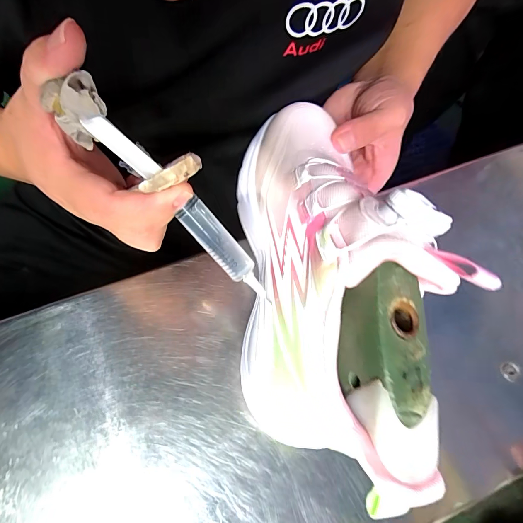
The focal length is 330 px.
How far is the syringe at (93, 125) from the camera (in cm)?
17.5
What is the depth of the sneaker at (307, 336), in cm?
19.7
